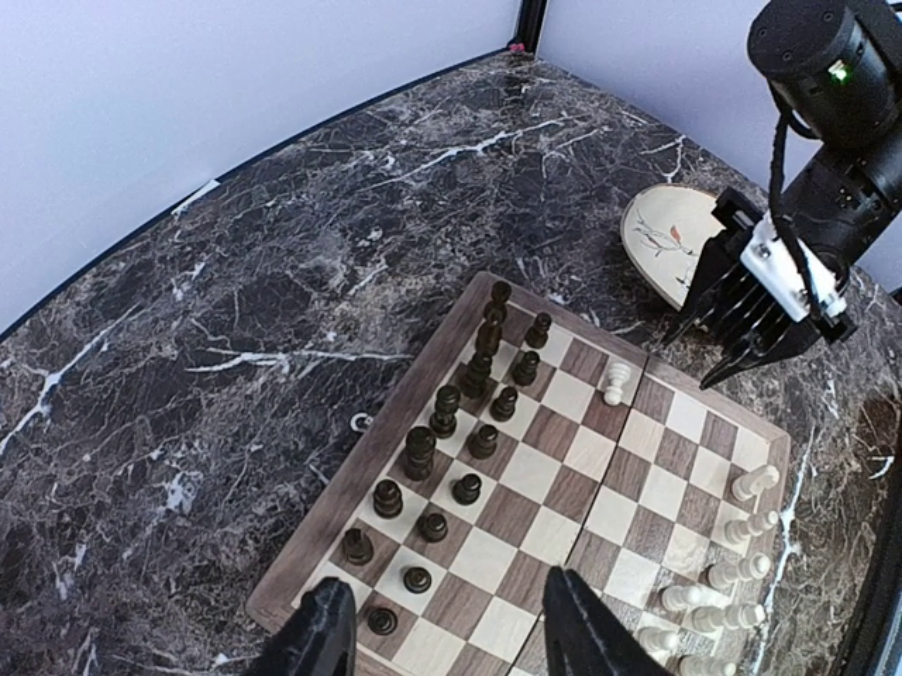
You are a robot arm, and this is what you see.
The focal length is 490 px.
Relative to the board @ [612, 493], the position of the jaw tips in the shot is lower.
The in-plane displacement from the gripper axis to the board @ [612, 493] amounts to 10 centimeters right and 11 centimeters down.
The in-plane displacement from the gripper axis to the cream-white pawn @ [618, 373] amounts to 12 centimeters right and 6 centimeters down.
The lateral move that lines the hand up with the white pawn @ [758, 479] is 20 centimeters right.
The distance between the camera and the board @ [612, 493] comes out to 28 centimeters.
